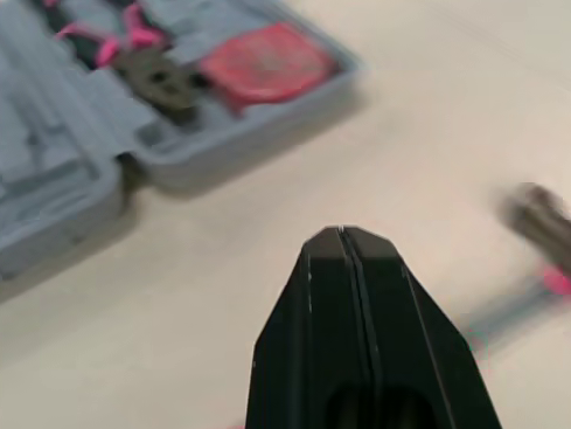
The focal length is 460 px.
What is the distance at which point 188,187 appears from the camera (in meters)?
0.194

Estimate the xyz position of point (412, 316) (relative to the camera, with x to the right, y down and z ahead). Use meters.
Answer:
(0.019, 0.015, 0.066)

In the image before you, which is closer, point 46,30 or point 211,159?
point 211,159

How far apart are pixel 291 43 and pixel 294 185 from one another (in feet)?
0.275

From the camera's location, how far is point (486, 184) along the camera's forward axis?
0.644ft

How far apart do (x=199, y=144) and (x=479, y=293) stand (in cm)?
12.3

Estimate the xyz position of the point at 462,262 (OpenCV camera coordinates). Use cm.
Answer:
(6.8, 1.8, 17.2)

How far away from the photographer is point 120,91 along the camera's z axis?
0.216 meters

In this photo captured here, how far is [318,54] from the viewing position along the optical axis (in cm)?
22.5

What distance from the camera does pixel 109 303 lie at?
0.162m

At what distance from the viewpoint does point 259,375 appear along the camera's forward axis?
63mm

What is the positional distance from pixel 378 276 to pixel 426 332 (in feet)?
0.038

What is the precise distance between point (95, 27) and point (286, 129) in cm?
13.5

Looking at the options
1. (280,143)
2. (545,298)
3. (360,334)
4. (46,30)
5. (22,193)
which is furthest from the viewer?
(46,30)

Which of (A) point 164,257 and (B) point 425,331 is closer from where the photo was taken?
(B) point 425,331

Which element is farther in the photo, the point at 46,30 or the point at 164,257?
the point at 46,30

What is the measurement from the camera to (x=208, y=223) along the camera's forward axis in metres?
0.183

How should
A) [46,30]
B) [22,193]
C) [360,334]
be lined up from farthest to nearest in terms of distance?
[46,30] > [22,193] > [360,334]

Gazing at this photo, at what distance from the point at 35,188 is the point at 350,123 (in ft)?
0.464

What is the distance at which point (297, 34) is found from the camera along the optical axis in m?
0.239

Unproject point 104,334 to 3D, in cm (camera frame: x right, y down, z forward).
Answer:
(-6.1, 4.0, 15.5)

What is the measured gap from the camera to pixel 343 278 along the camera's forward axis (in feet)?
0.234

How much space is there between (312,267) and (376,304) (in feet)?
0.041
